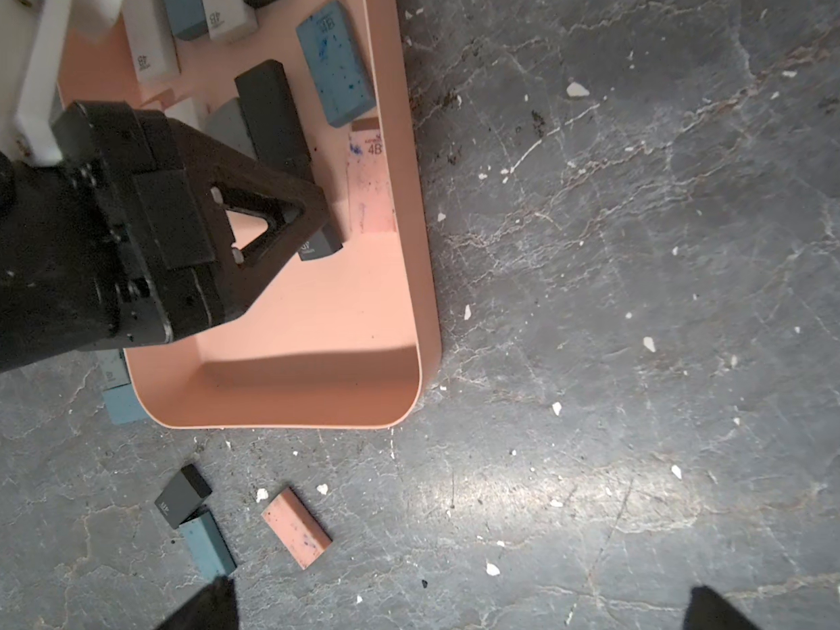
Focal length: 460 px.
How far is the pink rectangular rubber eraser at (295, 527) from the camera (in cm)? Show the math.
True size ≈ 4.4 cm
Edge pixels: (274, 499), (318, 556)
Size in pixels = √((318 − 274)² + (556 − 499)²) = 72 px
Depth = focal length × true size ÷ size in pixels = 460 × 4.4 ÷ 72 = 28.1 cm
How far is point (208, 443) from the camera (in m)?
0.315
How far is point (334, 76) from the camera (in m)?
0.216
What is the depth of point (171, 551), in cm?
35.1
